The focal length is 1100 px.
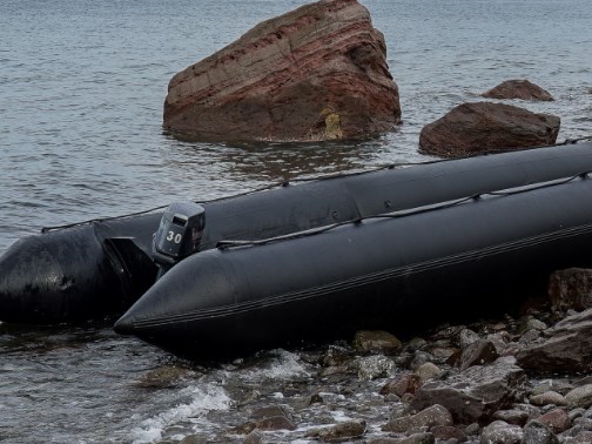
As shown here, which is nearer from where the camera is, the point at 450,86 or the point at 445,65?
the point at 450,86

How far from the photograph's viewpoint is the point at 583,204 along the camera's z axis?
8.99m

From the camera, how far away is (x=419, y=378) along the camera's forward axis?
25.1 ft

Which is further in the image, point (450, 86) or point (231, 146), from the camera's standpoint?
point (450, 86)

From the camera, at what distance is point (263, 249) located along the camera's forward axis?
8169 millimetres

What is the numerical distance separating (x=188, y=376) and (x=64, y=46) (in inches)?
1580

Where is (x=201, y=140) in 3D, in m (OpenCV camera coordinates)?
(-1.57, -1.36, 18.50)

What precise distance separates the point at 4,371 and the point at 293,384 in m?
2.22

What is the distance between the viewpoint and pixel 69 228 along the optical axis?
30.4 ft

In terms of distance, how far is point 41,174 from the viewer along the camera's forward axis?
53.1ft

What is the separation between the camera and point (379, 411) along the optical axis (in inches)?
284

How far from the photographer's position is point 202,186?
48.7 feet

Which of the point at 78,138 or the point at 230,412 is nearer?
the point at 230,412

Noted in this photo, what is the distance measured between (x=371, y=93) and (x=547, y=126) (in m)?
3.67

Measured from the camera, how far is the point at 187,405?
7.47 m

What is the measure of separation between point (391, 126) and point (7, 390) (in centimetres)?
1211

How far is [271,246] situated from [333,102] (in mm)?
10286

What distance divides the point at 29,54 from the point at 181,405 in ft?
118

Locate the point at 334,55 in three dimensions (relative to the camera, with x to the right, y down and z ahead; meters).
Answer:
(0.63, -2.74, 18.11)

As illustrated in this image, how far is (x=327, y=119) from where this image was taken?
59.8 feet

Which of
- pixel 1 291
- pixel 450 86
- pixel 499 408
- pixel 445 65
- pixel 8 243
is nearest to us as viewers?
pixel 499 408

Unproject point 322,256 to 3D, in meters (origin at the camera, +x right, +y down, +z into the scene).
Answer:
(0.20, 0.26, 8.16)

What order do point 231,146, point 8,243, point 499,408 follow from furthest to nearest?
point 231,146 → point 8,243 → point 499,408
